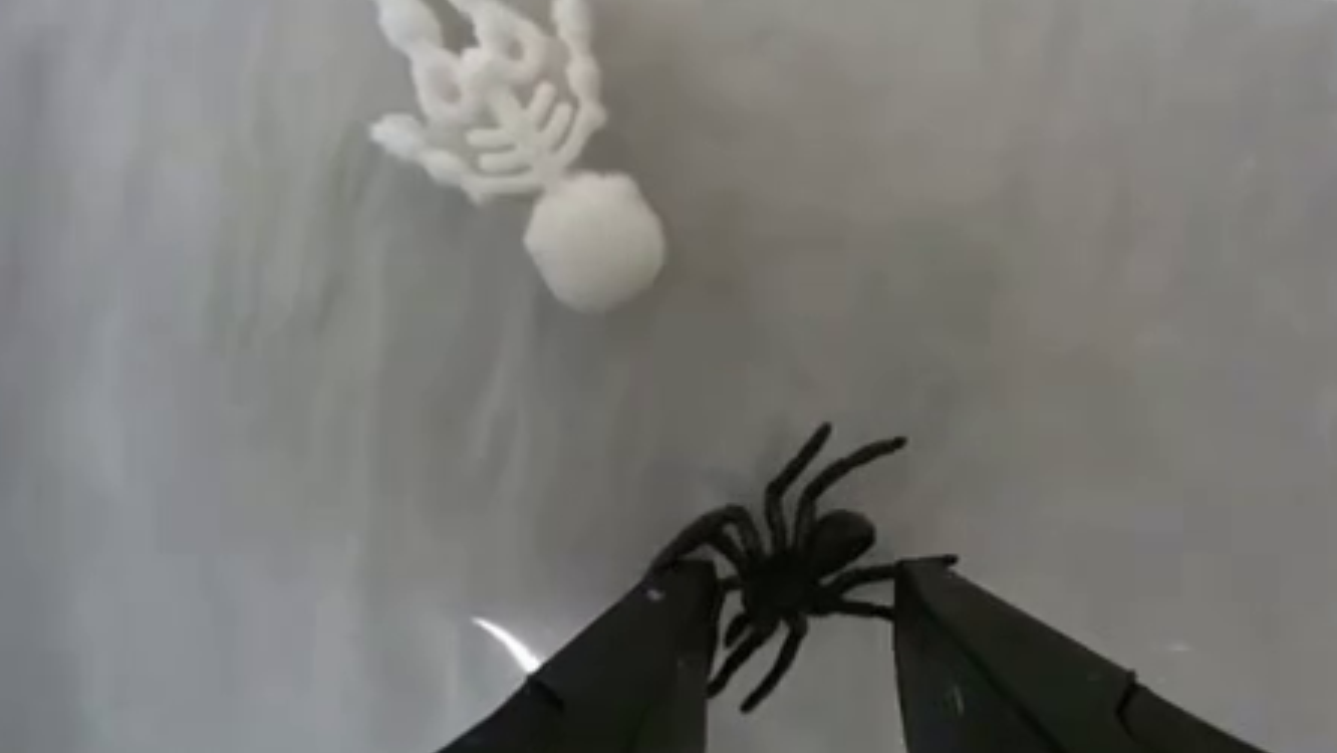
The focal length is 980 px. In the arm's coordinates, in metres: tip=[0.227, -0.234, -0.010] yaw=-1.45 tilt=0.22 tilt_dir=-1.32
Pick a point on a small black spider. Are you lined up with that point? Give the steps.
Small black spider: at (790, 558)
Where the gripper would land: (799, 602)
Error right in the picture ~ -0.002 m
Error up in the picture ~ 0.007 m
Picture right, in the arm's axes = (cos(yaw), sin(yaw)) = (cos(-1.45), sin(-1.45)) = (0.121, -0.993)
Picture up, in the arm's axes = (-sin(yaw), cos(yaw)) = (0.993, 0.121)
Move = error right * picture right + error up * picture up = -0.002 * (0.121, -0.993) + 0.007 * (0.993, 0.121) = (0.007, 0.003) m
Target = tip + move = (0.227, -0.234) + (0.007, 0.003) = (0.234, -0.231) m
Length of the move = sqrt(0.007**2 + 0.003**2) = 0.008 m
Lined up (within 0.02 m)? 0.008 < 0.02, so yes
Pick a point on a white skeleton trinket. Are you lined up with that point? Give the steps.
White skeleton trinket: at (510, 128)
Where the gripper would land: (799, 602)
Error right in the picture ~ -0.029 m
Error up in the picture ~ 0.052 m
Picture right, in the arm's axes = (cos(yaw), sin(yaw)) = (cos(-1.45), sin(-1.45)) = (0.121, -0.993)
Picture up, in the arm's axes = (-sin(yaw), cos(yaw)) = (0.993, 0.121)
Move = error right * picture right + error up * picture up = -0.029 * (0.121, -0.993) + 0.052 * (0.993, 0.121) = (0.048, 0.035) m
Target = tip + move = (0.227, -0.234) + (0.048, 0.035) = (0.275, -0.199) m
Length of the move = sqrt(0.048**2 + 0.035**2) = 0.059 m
Lined up (within 0.02 m)? 0.059 >= 0.02, so no
